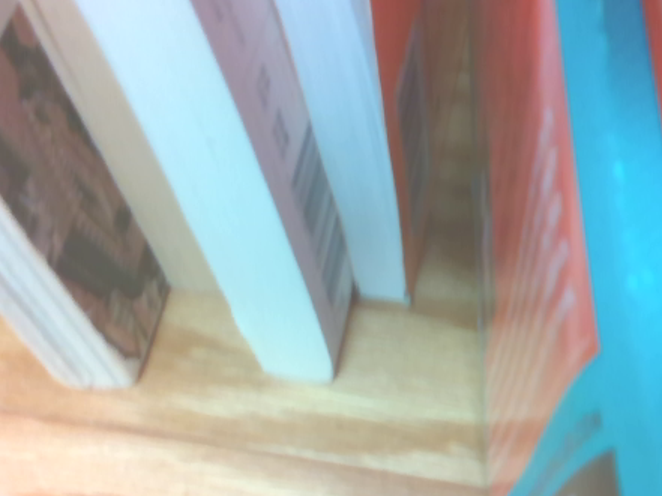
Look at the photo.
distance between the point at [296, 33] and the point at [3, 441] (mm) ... 111
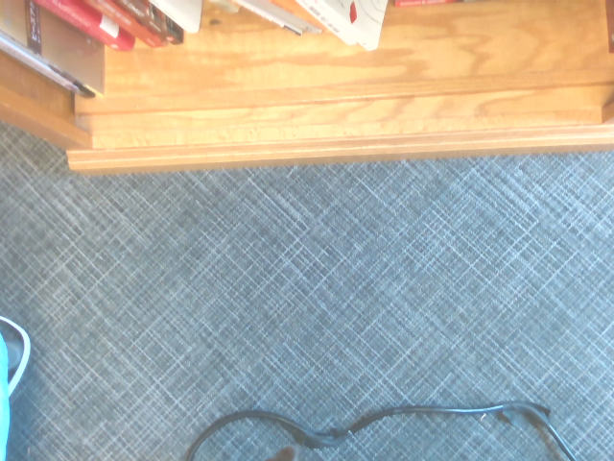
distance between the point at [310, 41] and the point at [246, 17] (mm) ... 102
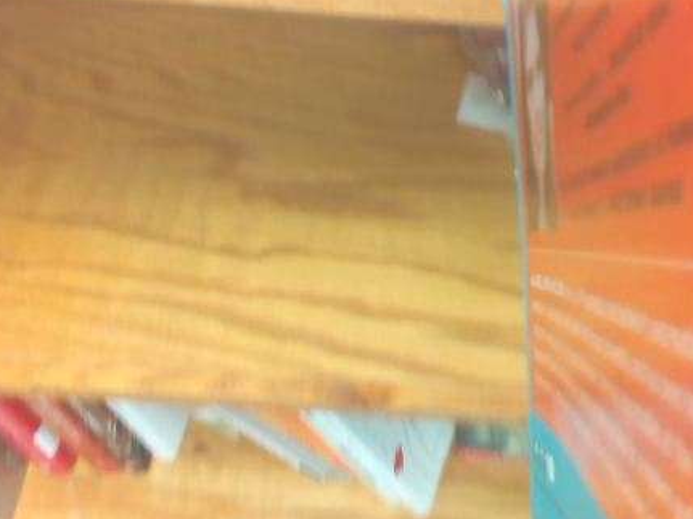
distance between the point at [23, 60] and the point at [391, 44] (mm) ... 293
